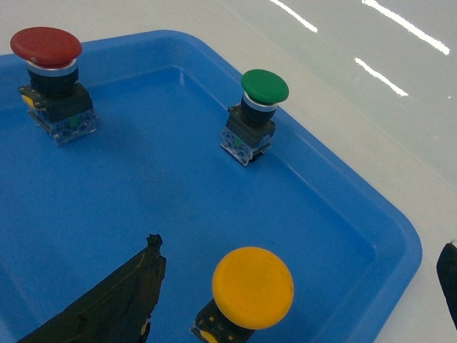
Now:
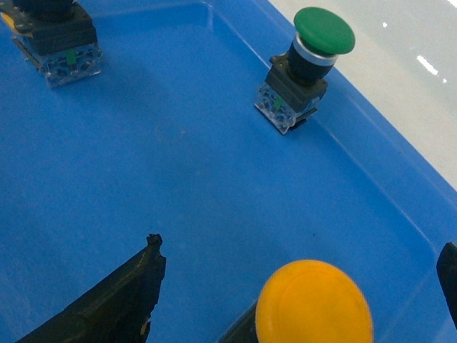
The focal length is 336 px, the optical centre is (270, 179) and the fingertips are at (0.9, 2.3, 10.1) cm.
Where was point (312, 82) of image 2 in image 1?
[261, 124]
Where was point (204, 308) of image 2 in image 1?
[185, 302]
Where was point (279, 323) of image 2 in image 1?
[226, 285]
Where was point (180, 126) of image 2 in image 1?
[161, 166]
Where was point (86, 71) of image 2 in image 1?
[84, 131]
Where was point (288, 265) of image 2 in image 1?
[234, 251]
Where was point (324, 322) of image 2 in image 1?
[258, 284]
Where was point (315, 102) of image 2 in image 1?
[267, 139]
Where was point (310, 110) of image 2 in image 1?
[264, 145]
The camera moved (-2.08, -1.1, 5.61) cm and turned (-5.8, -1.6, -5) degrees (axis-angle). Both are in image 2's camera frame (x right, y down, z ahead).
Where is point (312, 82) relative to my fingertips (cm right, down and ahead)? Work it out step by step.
Same point in image 1: (261, 124)
Lens distortion: small
Corrected for the turn = (261, 124) rotated by (5.8, 1.6, 5) degrees = (277, 88)
Parallax in x = 277 - 312 = -35 px
Pixels from centre = 277 - 270 = 7 px
Depth = (focal length * move right - pixels from centre * move ahead) / parallax = (336 * (-2.08) - 7 * 5.61) / (-35) = (-698.88 - 39.27) / (-35) = -738.15 / (-35) = 21.1 cm
Right of the camera = (x - centre x) * depth / focal length = (312 - 270) * 21.1 / 336 = 2.6 cm
Down from the camera = (y - centre y) * depth / focal length = (82 - 179) * 21.1 / 336 = -6.1 cm
From the fingertips = (right, down, depth) - fingertips = (2.6, -6.1, 21.1) - (0.9, 2.3, 10.1) = (1.7, -8.4, 11.0) cm
Between the fingers? no
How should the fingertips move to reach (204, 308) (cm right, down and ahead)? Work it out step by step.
Same point in image 1: (185, 302)
Lens distortion: small
Corrected for the turn = (185, 302) rotated by (5.8, 1.6, 5) degrees = (189, 257)
Parallax in y = 257 - 308 = -51 px
Pixels from centre = 257 - 179 = 78 px
Depth = (focal length * move down - pixels from centre * move ahead) / parallax = (336 * (-1.1) - 78 * 5.61) / (-51) = (-369.6 - 437.58) / (-51) = -807.18 / (-51) = 15.8 cm
Right of the camera = (x - centre x) * depth / focal length = (204 - 270) * 15.8 / 336 = -3.1 cm
Down from the camera = (y - centre y) * depth / focal length = (308 - 179) * 15.8 / 336 = 6.1 cm
From the fingertips = (right, down, depth) - fingertips = (-3.1, 6.1, 15.8) - (0.9, 2.3, 10.1) = (-4.0, 3.8, 5.7) cm
Between the fingers? no
